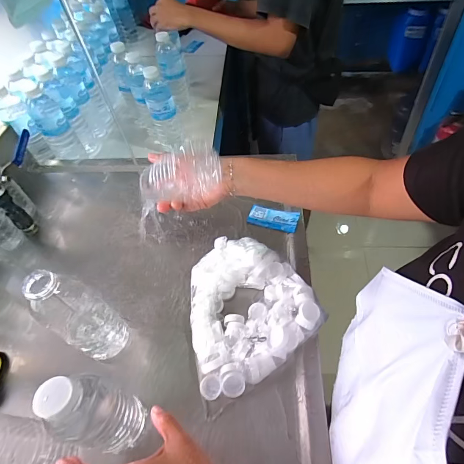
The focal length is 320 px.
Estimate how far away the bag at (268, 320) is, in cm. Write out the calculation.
Opposite edges: (239, 238), (239, 396)
Real span ≈ 25.3 cm
Span in the image = 396 − 238 = 158 px
Depth = focal length × real span / span in the image = 320 × 25.3 / 158 = 51.2 cm
